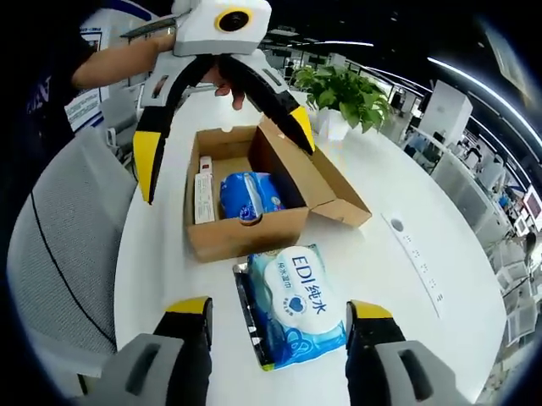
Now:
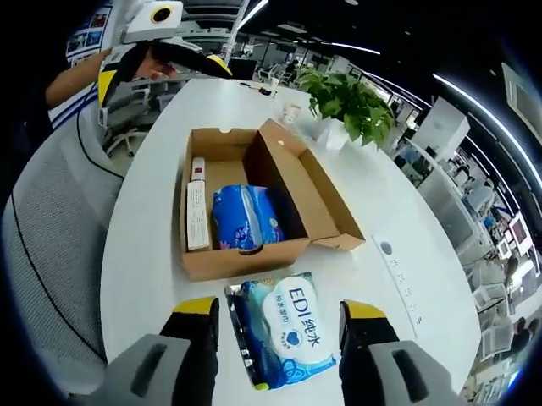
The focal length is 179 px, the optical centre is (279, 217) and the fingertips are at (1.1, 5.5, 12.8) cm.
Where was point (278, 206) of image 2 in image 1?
[280, 187]
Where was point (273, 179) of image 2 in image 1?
[274, 165]
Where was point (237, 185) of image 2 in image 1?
[241, 173]
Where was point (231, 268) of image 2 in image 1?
[237, 244]
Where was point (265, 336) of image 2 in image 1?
[268, 305]
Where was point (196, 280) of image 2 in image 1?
[206, 260]
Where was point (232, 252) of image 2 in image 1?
[233, 222]
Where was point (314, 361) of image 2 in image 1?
[321, 331]
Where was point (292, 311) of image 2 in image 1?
[295, 278]
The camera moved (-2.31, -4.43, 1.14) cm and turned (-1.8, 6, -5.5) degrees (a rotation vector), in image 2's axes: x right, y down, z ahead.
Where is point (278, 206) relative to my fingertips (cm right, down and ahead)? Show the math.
Match in image 1: (280, 187)
Lens distortion: small
Corrected for the turn = (280, 187) rotated by (1.8, -6, 5.5) degrees = (264, 180)
Shift in y = 180 - 206 = -26 px
Pixels from centre = 180 - 217 = -37 px
Depth = (focal length · move down - pixels from centre · move ahead) / shift = (179 · (-4.43) - (-37) · 1.14) / (-26) = (-792.97 - (-42.18)) / (-26) = -750.79 / (-26) = 28.9 cm
Right of the camera = (x - centre x) · depth / focal length = (278 - 279) · 28.9 / 179 = -0.2 cm
Down from the camera = (y - centre y) · depth / focal length = (206 - 217) · 28.9 / 179 = -1.8 cm
Offset = (right, down, depth) - fingertips = (-0.2, -1.8, 28.9) - (1.1, 5.5, 12.8) = (-1.3, -7.3, 16.1) cm
Between the fingers? no
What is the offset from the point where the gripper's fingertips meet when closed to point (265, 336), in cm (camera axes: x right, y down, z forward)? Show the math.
Match in image 1: (268, 305)
Lens distortion: too large to triangulate
Depth ≈ 16.2 cm
Right of the camera ≈ -1.5 cm
Down from the camera ≈ 12.8 cm
Offset = (right, down, depth) - fingertips = (-1.5, 12.8, 16.2) - (1.1, 5.5, 12.8) = (-2.6, 7.3, 3.4) cm
Between the fingers? no
